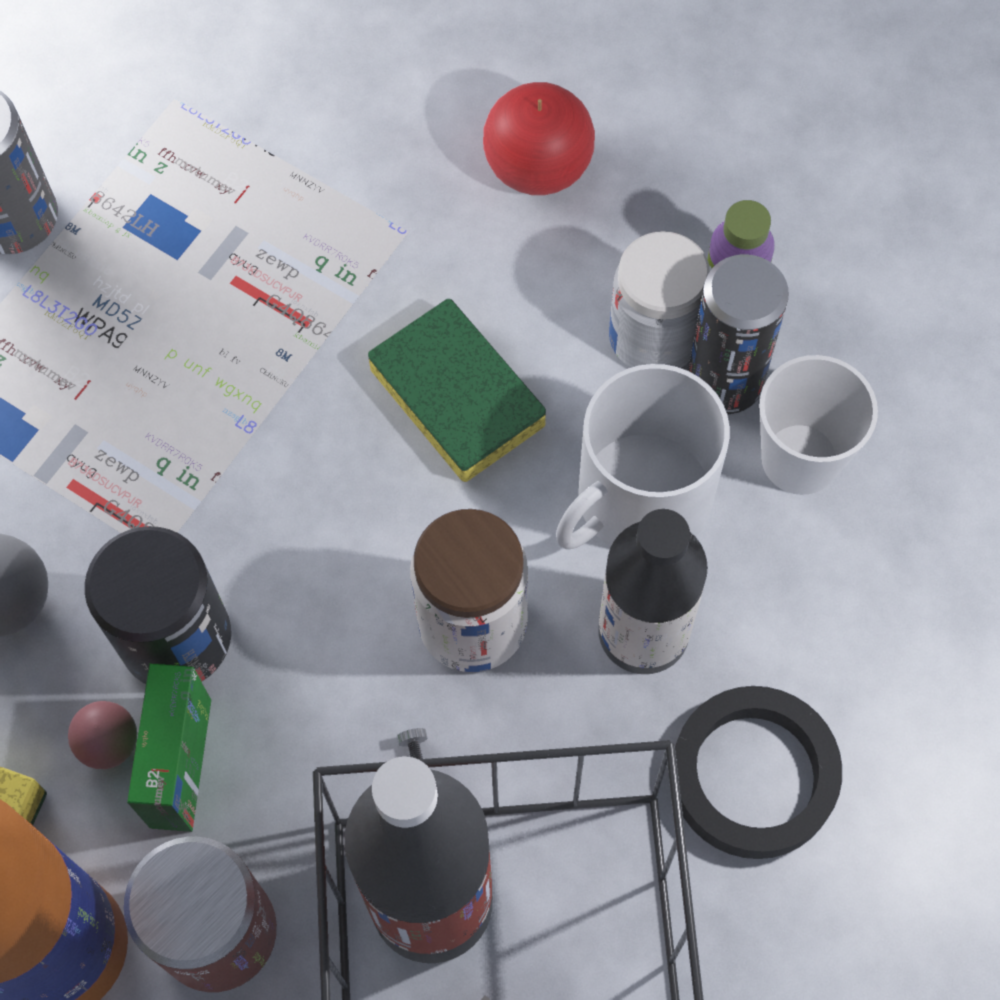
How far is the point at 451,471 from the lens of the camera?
1.248 meters

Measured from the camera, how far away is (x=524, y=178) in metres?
1.284

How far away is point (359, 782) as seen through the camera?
1168 millimetres

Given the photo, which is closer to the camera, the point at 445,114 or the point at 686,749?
the point at 686,749

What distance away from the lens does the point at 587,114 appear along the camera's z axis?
129.1 centimetres

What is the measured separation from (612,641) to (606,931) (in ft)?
0.587

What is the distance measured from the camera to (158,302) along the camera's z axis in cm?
129.9

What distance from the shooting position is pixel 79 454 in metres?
1.255

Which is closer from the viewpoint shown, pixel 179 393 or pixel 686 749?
pixel 686 749

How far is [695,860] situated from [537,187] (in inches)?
18.78

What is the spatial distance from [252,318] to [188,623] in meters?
0.281

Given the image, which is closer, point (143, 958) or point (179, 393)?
point (143, 958)

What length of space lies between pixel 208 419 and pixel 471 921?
1.347ft

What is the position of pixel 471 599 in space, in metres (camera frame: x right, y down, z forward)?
(-0.017, 0.059, 1.086)

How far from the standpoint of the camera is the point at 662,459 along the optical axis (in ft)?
4.088

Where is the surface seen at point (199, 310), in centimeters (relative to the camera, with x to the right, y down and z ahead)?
(-21.2, -13.4, 129.7)

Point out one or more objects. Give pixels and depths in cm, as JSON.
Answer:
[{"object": "mug", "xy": [647, 452], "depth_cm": 124.8}, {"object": "jar", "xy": [657, 300], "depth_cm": 118.9}]

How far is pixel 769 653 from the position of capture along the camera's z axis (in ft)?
3.929
